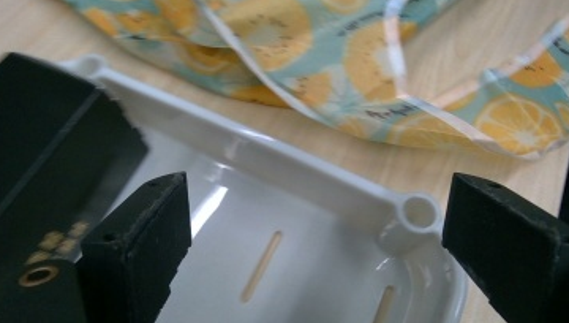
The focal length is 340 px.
the depth at the spot at <452, 322>? Answer in a sentence.

From the viewpoint of this photo, the spot at <452, 322> is 10.9 cm away.

Estimate how far the spot at <478, 317> lies from the white tray near <324, 190> in the physical scene. Reply in plain English.

Straight-line distance, the white tray near <324, 190> to the spot at <478, 317>: 8.5 cm.

If I'm looking through this camera, how far away is the white tray near <324, 190>? Answer in a sentence.

The camera sees the white tray near <324, 190> at a depth of 15.1 cm.

Find the depth of the spot at <509, 165>. Answer in a sentence.

Along the camera's viewing axis, the spot at <509, 165> is 17.3 cm out.

So which is further, the spot at <271, 108> or the spot at <478, 317>? Answer in a sentence.

Of the pair the spot at <271, 108> and the spot at <478, 317>, the one farther out is the spot at <271, 108>.

The spot at <555, 48> vs the spot at <497, 214>, which is nearer the lens? Answer in a sentence.

For the spot at <555, 48> versus the spot at <497, 214>, closer to the camera is the spot at <497, 214>.

The spot at <364, 10>: more than 9 cm from the lens or not? Return a boolean.

True

